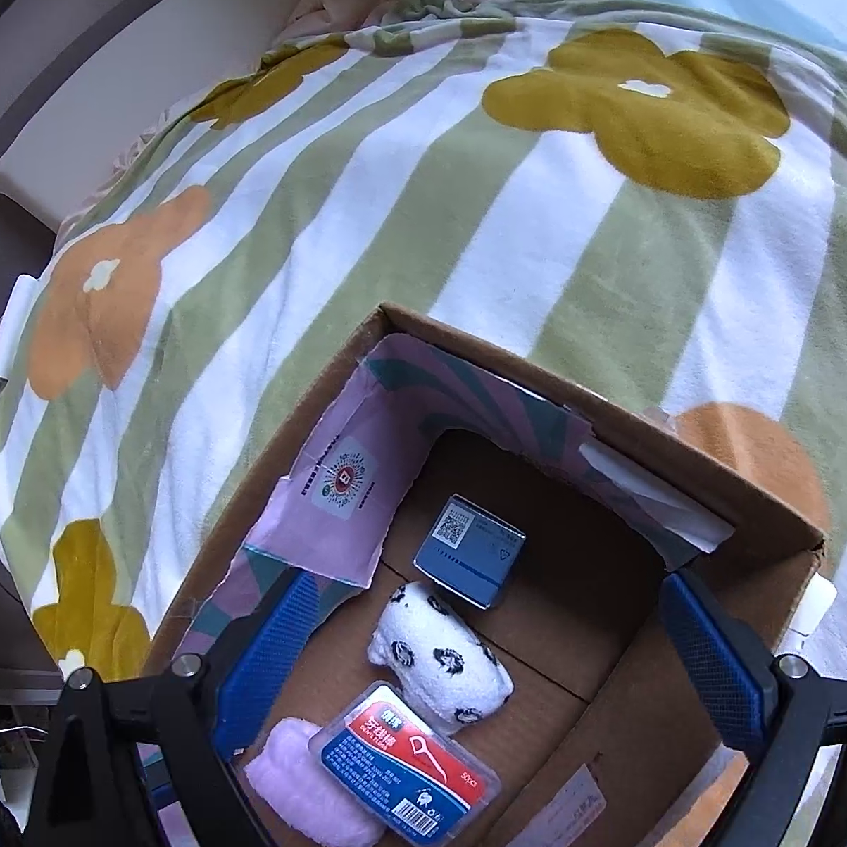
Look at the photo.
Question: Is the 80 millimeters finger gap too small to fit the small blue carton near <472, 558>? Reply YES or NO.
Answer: NO

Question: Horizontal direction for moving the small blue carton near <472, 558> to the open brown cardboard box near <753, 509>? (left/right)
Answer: right

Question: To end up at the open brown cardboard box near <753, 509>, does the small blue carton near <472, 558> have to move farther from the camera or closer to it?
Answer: closer

